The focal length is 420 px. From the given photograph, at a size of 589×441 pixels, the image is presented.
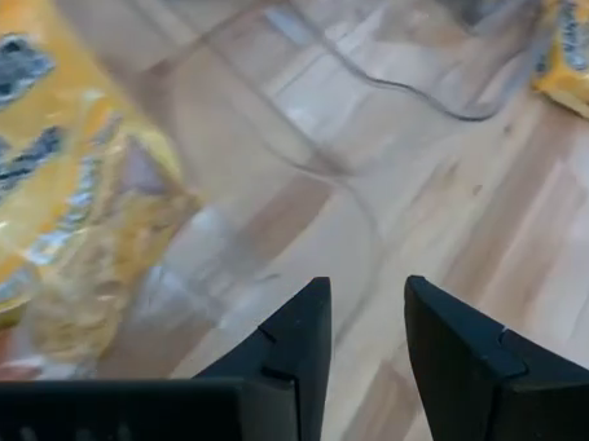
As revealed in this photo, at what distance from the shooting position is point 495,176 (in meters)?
0.34

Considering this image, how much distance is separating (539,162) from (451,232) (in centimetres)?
13.5

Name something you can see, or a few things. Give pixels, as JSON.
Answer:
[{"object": "yellow packet", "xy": [0, 208]}]

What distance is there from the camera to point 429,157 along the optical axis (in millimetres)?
315

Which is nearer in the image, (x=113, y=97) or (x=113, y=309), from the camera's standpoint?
(x=113, y=97)

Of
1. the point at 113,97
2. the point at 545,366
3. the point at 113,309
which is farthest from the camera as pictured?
the point at 113,309

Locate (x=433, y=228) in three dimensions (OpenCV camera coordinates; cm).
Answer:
(10.1, 0.6, 29.8)

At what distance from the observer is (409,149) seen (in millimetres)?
310

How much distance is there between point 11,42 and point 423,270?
24.9 centimetres

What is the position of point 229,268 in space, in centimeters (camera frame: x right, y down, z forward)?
(-3.5, 2.7, 23.7)

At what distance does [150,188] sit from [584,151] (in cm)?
40.4

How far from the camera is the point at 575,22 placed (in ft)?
1.24

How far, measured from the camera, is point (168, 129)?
9.73 inches

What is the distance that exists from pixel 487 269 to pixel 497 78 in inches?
7.31

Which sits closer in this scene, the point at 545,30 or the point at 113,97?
the point at 113,97

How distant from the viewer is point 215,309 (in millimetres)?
228

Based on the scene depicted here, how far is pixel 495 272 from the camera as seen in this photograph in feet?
1.01

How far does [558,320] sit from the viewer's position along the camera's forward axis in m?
0.32
